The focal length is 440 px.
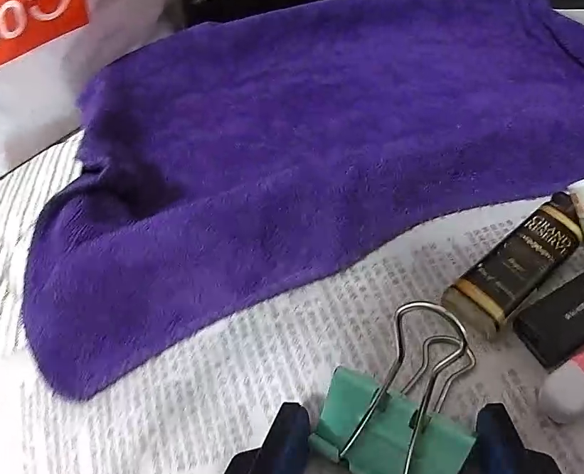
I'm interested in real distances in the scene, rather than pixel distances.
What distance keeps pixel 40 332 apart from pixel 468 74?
10.57 inches

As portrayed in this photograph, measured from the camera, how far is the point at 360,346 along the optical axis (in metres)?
0.136

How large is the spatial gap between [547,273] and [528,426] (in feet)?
0.183

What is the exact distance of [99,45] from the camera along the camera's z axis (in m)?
0.258

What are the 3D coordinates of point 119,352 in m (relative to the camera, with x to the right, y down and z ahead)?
(-0.062, 0.037, 0.141)

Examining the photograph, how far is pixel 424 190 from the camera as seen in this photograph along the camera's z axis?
0.155m

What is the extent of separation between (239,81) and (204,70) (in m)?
0.029

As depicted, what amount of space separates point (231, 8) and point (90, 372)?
0.295 metres

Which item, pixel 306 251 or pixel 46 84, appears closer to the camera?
pixel 306 251

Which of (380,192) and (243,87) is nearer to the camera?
(380,192)

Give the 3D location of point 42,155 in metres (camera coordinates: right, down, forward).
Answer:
(-0.190, -0.066, 0.286)

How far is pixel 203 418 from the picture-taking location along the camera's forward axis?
12.8cm

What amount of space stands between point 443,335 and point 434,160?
2.46 inches

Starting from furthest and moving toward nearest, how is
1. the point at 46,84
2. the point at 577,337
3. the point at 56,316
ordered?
1. the point at 46,84
2. the point at 56,316
3. the point at 577,337

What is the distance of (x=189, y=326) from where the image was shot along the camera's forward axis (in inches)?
5.88

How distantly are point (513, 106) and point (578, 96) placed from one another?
5.6 centimetres

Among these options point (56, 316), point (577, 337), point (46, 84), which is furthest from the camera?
point (46, 84)

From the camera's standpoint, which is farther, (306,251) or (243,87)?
(243,87)

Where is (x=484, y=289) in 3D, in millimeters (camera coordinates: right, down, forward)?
(62, 16, 132)

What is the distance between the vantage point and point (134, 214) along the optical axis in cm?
18.2

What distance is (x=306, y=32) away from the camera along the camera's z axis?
0.296 m

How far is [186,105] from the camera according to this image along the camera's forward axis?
264mm

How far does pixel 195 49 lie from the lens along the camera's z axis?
0.931ft
